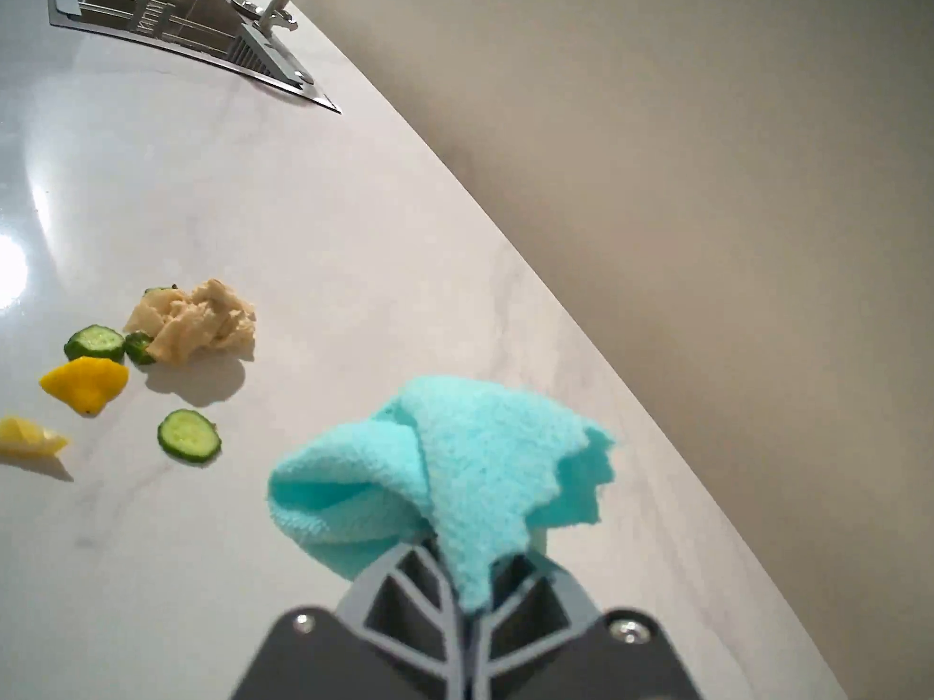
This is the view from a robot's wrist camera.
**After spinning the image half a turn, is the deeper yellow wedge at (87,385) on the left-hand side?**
No

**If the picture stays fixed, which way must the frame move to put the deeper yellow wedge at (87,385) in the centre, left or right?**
Left

